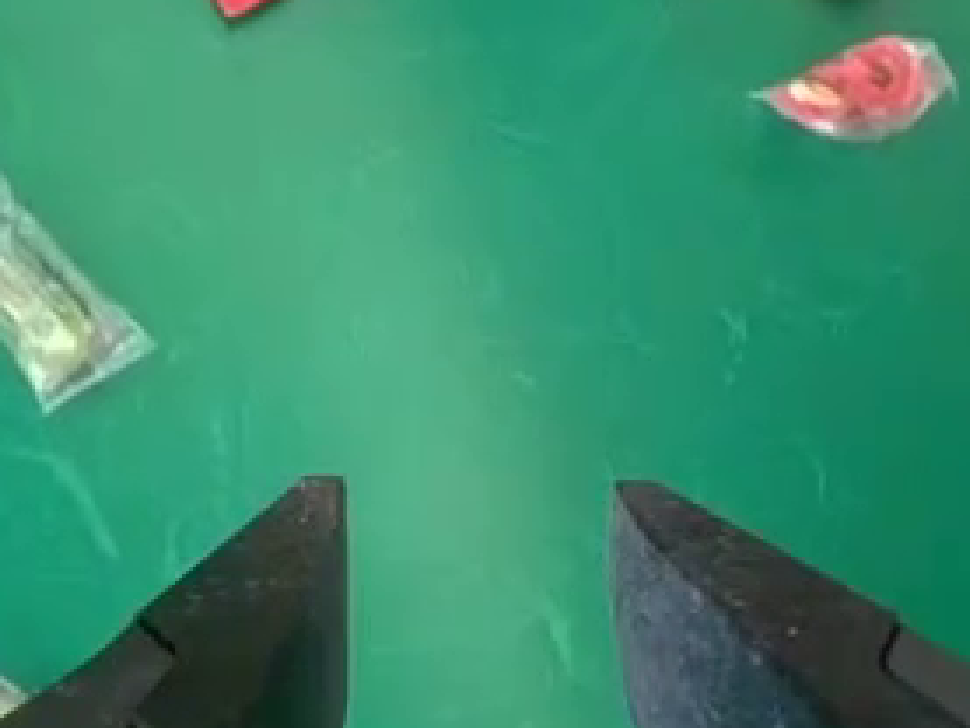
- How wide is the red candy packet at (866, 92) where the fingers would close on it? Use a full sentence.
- The true width of the red candy packet at (866, 92) is 3.2 centimeters.
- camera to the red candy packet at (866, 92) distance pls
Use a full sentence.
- The red candy packet at (866, 92) appears at a camera distance of 38.3 centimeters.
